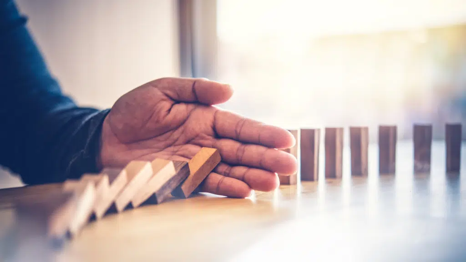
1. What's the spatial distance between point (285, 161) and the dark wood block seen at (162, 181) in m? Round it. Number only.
0.10
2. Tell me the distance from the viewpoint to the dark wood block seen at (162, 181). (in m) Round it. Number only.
0.33
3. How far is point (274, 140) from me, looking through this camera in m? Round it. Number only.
0.36
